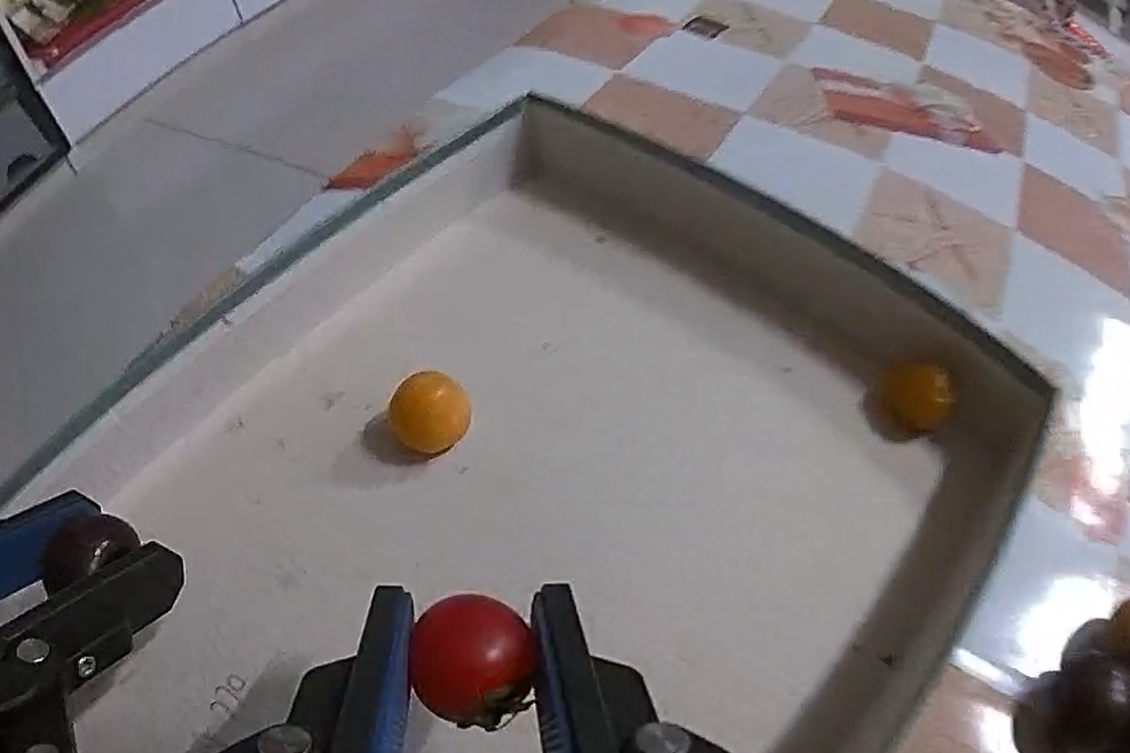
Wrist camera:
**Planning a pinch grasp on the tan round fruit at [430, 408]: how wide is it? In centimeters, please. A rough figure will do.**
2 centimeters.

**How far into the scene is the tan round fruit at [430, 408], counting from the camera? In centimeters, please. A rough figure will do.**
19 centimeters.

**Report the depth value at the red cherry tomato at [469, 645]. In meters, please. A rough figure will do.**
0.11 meters.

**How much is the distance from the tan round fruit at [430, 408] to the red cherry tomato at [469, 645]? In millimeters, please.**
88 millimeters.

